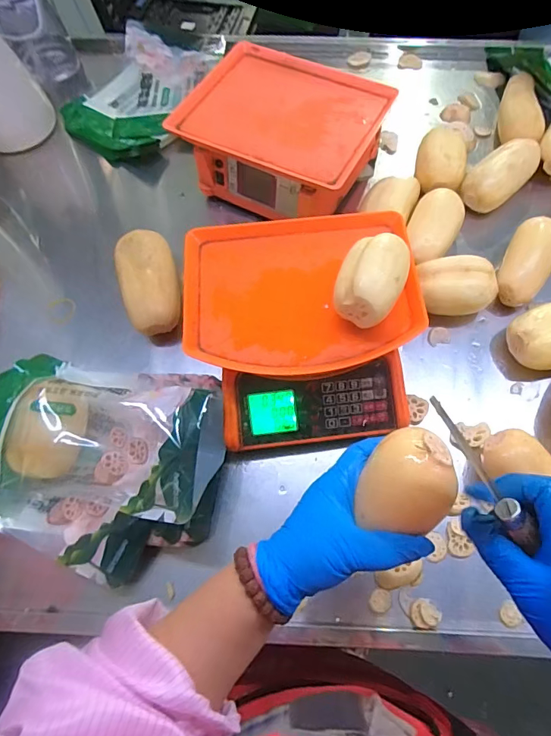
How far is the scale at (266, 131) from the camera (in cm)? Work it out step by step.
Edges: (180, 101), (365, 167)
Real size ≈ 32.8 cm
Size in the image = √((365 − 180)² + (167 − 101)²) = 196 px
Focal length ≈ 430 px
Depth = focal length × real size ÷ size in the image = 430 × 32.8 ÷ 196 = 72.0 cm
